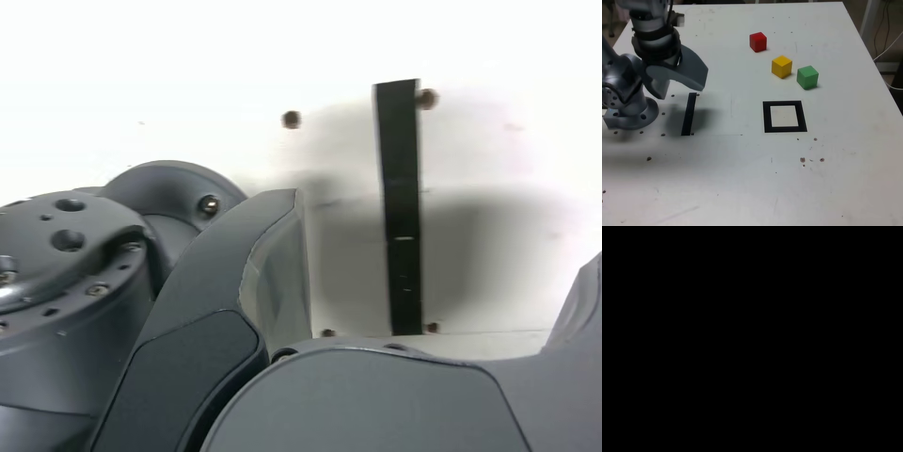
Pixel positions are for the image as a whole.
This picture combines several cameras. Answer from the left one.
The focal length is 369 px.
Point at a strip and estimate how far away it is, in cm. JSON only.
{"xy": [401, 209], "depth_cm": 19.4}
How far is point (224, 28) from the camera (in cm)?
16.5
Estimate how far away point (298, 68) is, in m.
0.169
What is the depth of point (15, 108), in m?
0.191
